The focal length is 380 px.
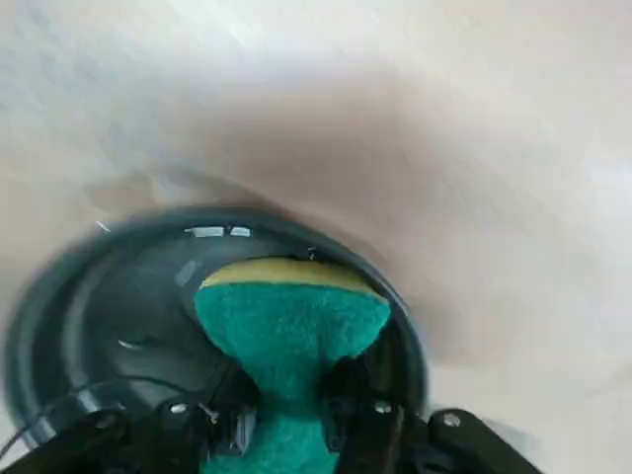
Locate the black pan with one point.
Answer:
(89, 326)

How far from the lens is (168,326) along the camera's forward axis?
0.547ft

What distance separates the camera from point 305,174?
0.472 ft

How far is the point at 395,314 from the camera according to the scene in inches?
5.64

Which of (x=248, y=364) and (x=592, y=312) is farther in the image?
(x=592, y=312)

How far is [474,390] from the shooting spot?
0.19 meters

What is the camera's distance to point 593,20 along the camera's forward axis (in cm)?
12.6

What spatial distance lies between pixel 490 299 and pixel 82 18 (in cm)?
18.6

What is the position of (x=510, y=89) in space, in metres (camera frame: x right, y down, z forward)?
(0.067, -0.054, 0.134)

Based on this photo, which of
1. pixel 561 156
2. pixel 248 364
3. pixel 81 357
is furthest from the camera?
pixel 81 357

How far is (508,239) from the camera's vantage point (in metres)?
0.16

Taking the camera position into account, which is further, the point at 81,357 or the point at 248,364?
the point at 81,357

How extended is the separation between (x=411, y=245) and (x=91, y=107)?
0.424 feet

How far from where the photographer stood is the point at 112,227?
0.15m

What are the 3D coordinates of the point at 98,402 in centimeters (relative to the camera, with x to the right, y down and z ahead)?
(-10.1, 7.4, 17.3)

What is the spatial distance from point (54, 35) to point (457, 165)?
0.477ft

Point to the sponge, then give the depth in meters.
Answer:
(292,320), 0.122 meters

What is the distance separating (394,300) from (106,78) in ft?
0.42

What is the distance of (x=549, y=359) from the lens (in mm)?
181
